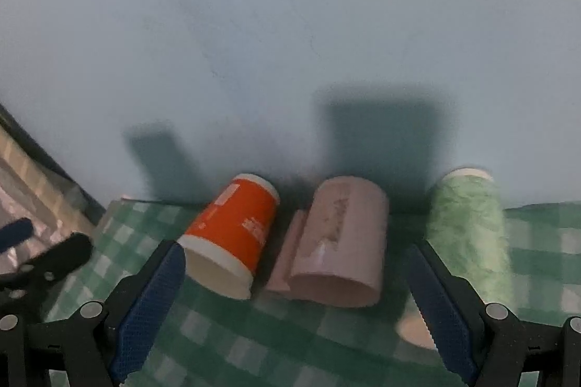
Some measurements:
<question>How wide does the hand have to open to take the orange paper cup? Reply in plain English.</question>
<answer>The orange paper cup: about 6.8cm.</answer>
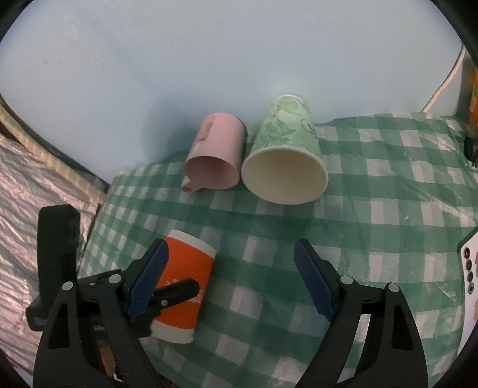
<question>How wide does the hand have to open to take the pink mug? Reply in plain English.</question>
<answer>The pink mug: about 6.5cm.</answer>
